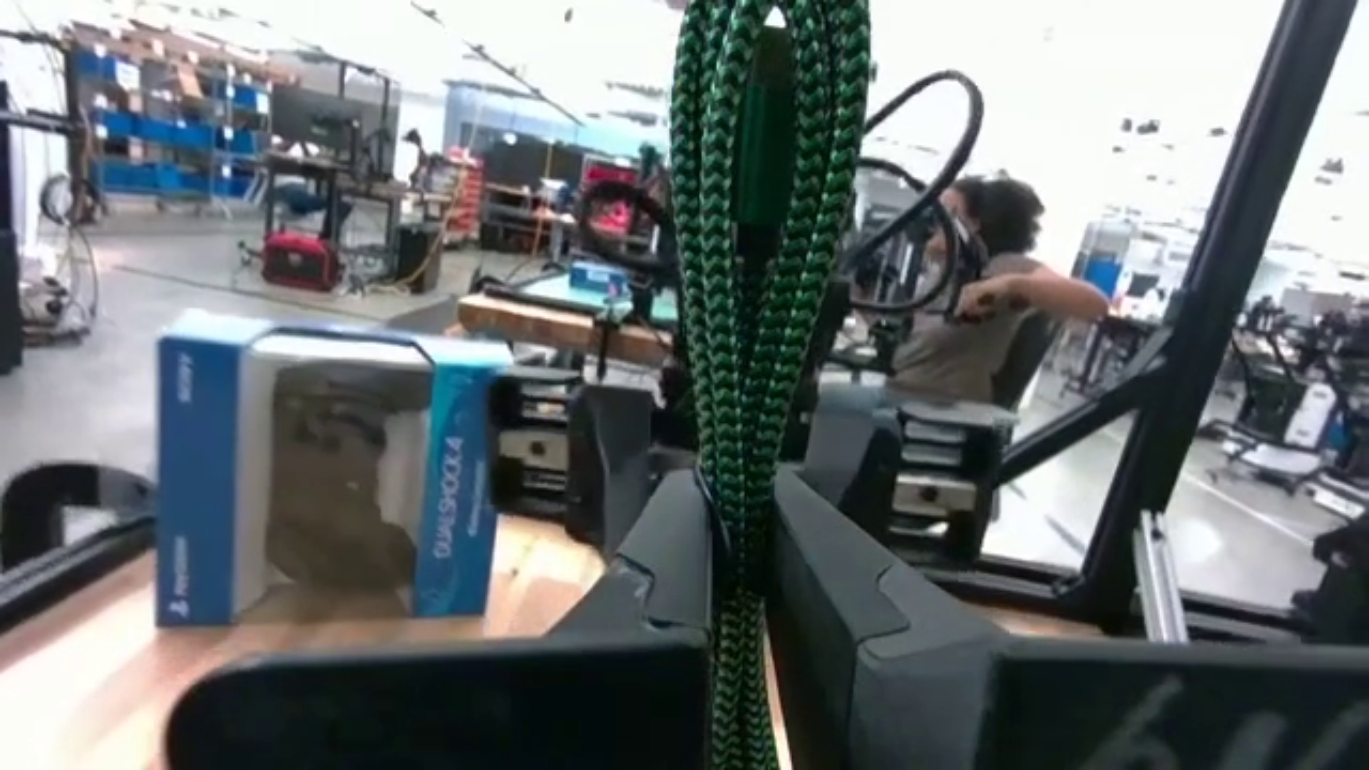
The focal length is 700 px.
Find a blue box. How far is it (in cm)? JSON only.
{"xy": [326, 437], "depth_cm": 39.1}
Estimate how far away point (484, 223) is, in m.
4.68
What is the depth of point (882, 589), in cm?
7.0
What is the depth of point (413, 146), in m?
4.63
